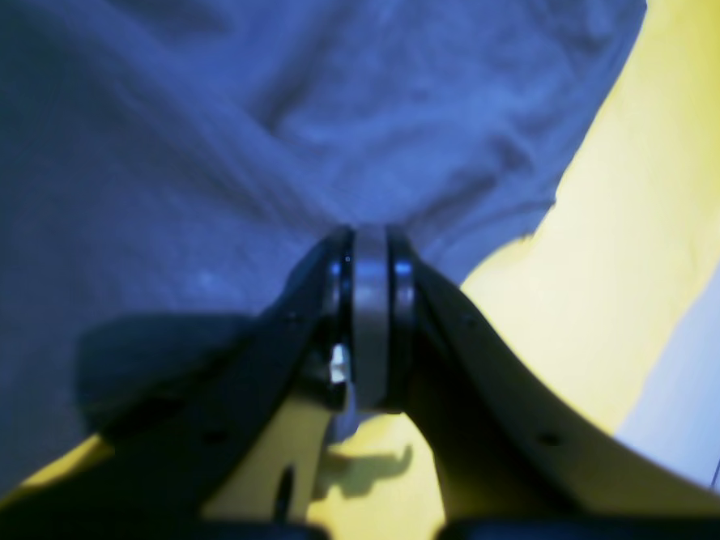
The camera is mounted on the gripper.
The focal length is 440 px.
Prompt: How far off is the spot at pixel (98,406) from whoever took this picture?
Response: 15.0 cm.

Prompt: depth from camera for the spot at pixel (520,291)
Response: 25.8 cm.

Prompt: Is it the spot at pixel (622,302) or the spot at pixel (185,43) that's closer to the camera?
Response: The spot at pixel (185,43).

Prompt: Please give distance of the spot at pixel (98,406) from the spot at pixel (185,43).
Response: 13.2 cm.

